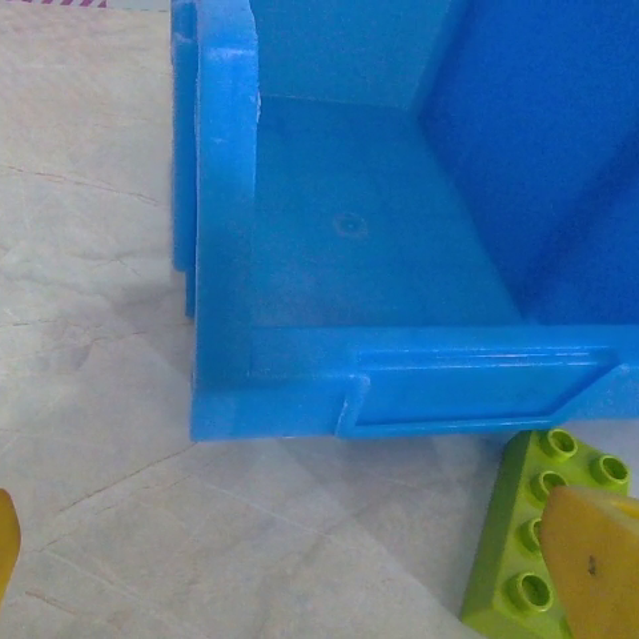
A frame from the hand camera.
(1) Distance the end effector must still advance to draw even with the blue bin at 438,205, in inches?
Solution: roughly 7.6 in
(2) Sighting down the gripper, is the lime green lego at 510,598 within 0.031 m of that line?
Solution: no
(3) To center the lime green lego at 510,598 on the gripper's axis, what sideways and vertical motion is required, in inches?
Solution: right by 2.3 in, down by 1.9 in
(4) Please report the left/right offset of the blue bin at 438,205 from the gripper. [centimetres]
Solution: right by 8.3 cm
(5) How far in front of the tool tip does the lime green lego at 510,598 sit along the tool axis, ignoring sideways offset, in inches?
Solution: roughly 0.7 in
